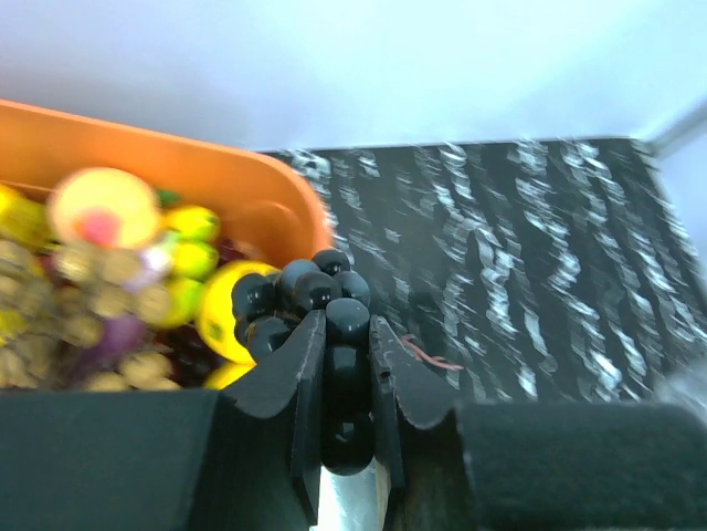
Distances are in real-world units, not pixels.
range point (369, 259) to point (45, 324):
13 in
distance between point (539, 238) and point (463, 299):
6 in
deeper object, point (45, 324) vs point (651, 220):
point (651, 220)
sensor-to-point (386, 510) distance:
3 in
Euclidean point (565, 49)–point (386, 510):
22 in
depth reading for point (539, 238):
24 in
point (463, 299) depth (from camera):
21 in
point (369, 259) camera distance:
21 in
